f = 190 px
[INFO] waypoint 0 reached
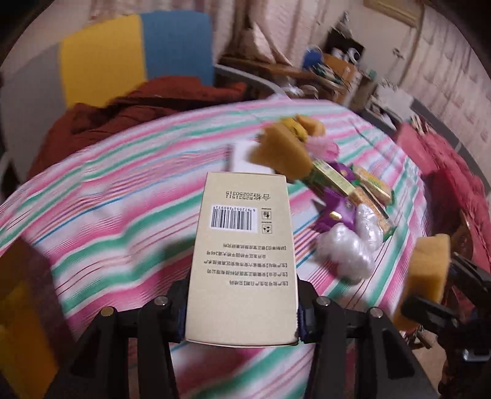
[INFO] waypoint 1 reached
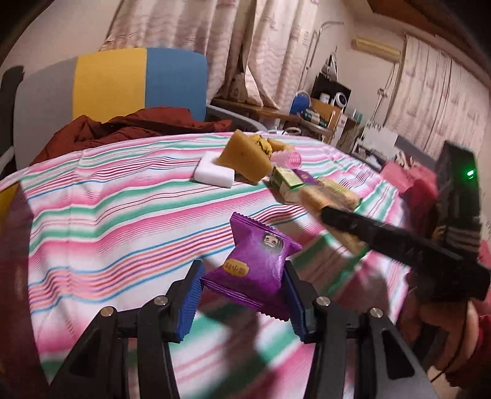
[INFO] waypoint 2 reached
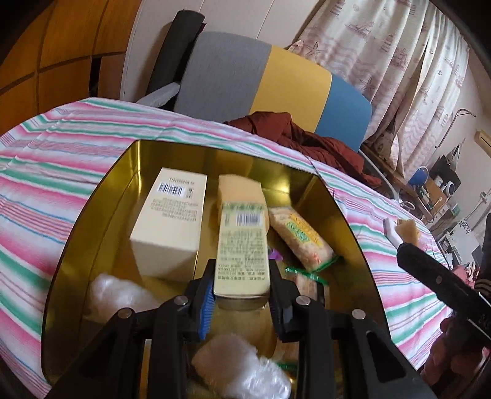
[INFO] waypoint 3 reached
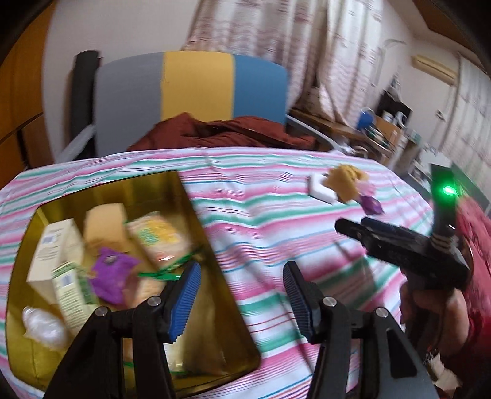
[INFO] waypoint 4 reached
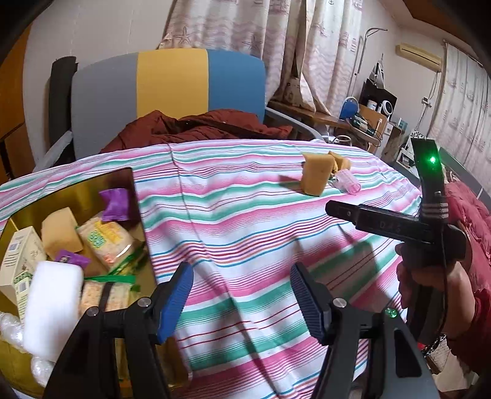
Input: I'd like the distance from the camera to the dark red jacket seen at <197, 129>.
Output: 56.0 centimeters
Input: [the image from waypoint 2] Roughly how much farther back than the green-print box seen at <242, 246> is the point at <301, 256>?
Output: 8.9 centimeters
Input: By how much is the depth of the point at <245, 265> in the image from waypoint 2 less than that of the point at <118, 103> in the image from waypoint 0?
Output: 26.2 centimeters
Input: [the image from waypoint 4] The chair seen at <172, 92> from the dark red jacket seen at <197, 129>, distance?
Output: 44.5 centimeters
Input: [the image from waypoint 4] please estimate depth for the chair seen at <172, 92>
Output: 76.3 centimeters
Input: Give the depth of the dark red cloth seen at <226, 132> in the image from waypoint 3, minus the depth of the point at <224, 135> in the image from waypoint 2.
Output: 22.5 centimeters
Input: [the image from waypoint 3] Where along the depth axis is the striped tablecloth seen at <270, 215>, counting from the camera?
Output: 30.4 centimeters
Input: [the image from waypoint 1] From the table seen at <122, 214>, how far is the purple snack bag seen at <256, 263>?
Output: 16.3 centimeters
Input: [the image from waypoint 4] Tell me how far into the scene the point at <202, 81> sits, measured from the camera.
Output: 80.3 centimeters
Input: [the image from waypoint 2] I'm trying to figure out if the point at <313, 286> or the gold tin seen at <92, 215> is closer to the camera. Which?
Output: the gold tin seen at <92, 215>
